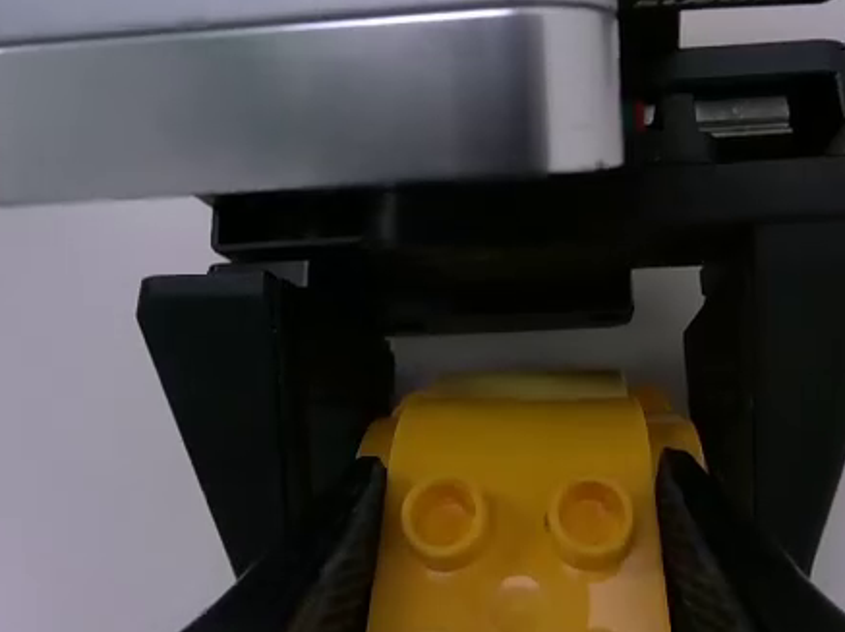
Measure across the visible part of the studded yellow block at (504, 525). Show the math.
Actual span ≈ 3.1 cm
Opposite edges: (383, 525), (656, 525)
Apparent span = 656 - 383 = 273 px
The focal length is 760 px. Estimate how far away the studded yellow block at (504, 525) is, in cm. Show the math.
Distance from the camera = focal length · actual span / apparent span = 760 · 3.1 / 273 = 8.6 cm
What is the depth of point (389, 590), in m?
0.083
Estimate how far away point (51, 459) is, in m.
0.159
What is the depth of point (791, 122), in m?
0.114
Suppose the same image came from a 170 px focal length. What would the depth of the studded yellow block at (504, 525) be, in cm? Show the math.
Distance from the camera = focal length · actual span / apparent span = 170 · 3.1 / 273 = 1.9 cm
